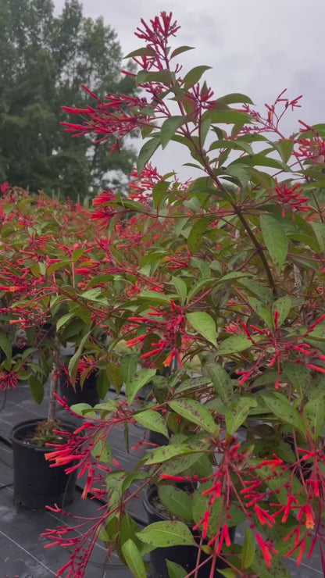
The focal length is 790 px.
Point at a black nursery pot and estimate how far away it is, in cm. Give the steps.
Location: (38, 472)
Opposite edges: (19, 423), (51, 505)
Size in the image = √((51 − 19)² + (505 − 423)²) = 88 px
True size ≈ 31.6 cm
Depth = focal length × true size ÷ size in the image = 790 × 31.6 ÷ 88 = 283.7 cm
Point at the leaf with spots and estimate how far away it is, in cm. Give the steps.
Location: (167, 534)
Opposite edges: (137, 533), (192, 536)
Size in the image = √((192 − 137)² + (536 − 533)²) = 55 px
True size ≈ 9.9 cm
Depth = focal length × true size ÷ size in the image = 790 × 9.9 ÷ 55 = 142.2 cm
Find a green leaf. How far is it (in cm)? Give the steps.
Location: (173, 453)
Opposite edges: (147, 458), (205, 447)
Size in the image = √((205 − 147)² + (458 − 447)²) = 59 px
True size ≈ 10.3 cm
Depth = focal length × true size ÷ size in the image = 790 × 10.3 ÷ 59 = 137.9 cm
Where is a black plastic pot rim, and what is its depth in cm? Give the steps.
Location: (29, 426)
Opposite edges: (9, 437), (75, 429)
Size in the image = √((75 − 9)² + (437 − 429)²) = 66 px
True size ≈ 25.4 cm
Depth = focal length × true size ÷ size in the image = 790 × 25.4 ÷ 66 = 304.0 cm
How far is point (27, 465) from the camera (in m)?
2.81
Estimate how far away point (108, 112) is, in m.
1.41
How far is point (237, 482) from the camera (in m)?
1.50
